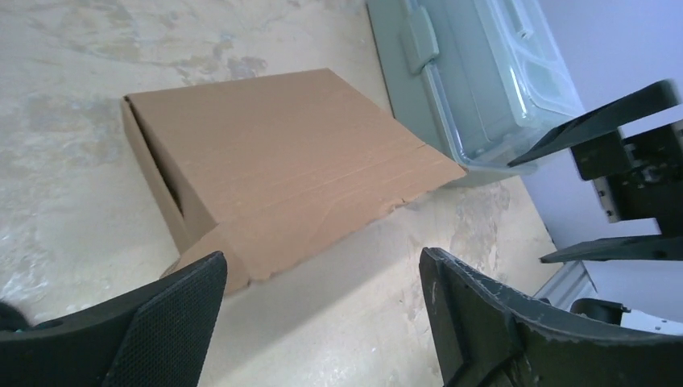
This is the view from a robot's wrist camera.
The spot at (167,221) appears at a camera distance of 35.1 cm.
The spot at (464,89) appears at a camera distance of 48.8 cm.
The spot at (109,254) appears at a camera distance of 32.5 cm.
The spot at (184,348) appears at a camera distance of 9.9 cm.
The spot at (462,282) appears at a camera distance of 10.3 cm.
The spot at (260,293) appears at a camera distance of 38.7 cm.
